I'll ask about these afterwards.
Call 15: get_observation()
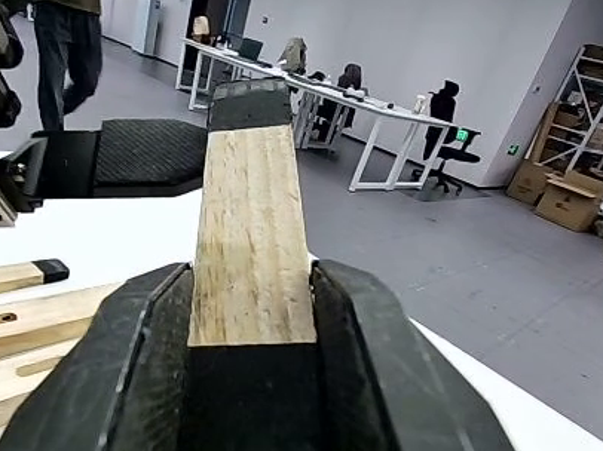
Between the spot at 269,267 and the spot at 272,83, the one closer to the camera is the spot at 269,267.
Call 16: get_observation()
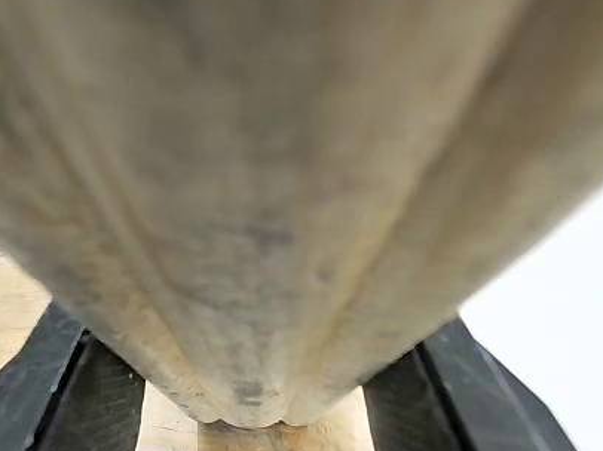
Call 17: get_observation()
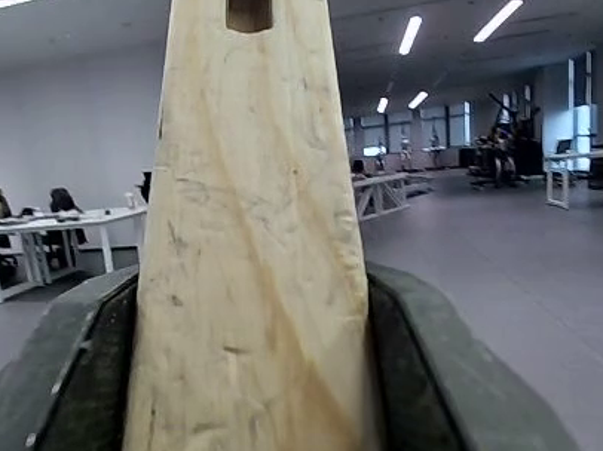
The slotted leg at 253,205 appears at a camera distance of eight centimetres.
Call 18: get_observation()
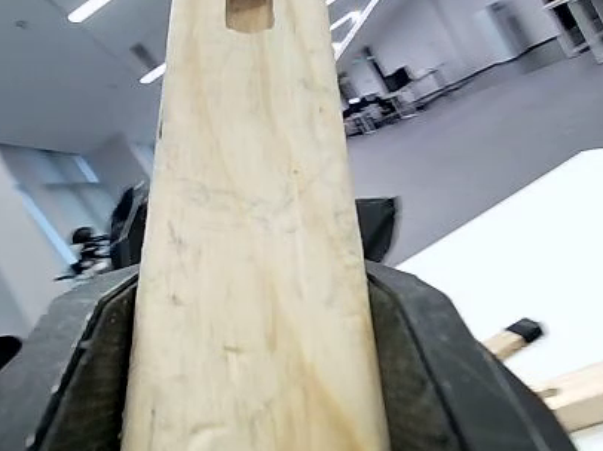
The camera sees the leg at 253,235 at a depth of eight centimetres.
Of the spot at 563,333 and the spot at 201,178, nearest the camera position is the spot at 201,178.
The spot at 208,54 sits ten centimetres from the camera.
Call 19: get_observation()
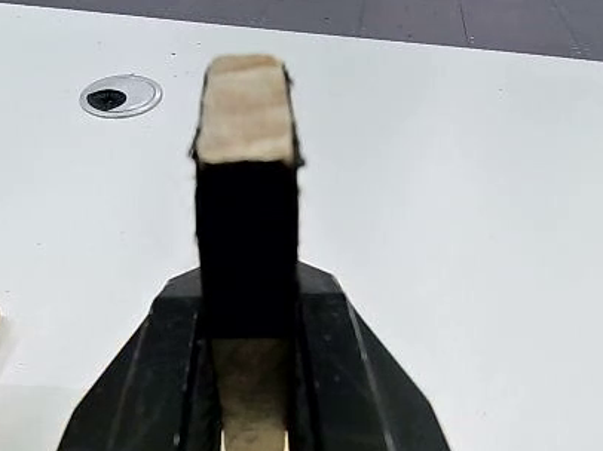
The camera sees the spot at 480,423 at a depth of eighteen centimetres.
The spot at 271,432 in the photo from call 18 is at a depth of six centimetres.
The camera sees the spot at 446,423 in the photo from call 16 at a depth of six centimetres.
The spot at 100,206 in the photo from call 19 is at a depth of twenty-four centimetres.
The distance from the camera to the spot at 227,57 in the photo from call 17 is nine centimetres.
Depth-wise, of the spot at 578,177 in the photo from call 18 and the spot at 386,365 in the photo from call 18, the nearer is the spot at 386,365 in the photo from call 18.
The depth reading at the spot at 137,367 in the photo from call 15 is six centimetres.
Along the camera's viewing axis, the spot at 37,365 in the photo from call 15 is twenty-six centimetres out.
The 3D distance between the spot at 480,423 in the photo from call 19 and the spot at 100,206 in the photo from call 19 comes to twenty-one centimetres.
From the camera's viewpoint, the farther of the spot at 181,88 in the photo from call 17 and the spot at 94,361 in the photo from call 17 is the spot at 181,88 in the photo from call 17.
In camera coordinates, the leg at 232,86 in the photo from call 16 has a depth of five centimetres.
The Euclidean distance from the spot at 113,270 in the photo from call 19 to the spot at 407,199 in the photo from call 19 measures sixteen centimetres.
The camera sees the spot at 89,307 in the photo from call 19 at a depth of nineteen centimetres.
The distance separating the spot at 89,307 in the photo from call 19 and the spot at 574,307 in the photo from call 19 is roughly twenty-two centimetres.
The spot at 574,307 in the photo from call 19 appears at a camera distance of twenty-two centimetres.
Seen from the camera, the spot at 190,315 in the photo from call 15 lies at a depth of nine centimetres.
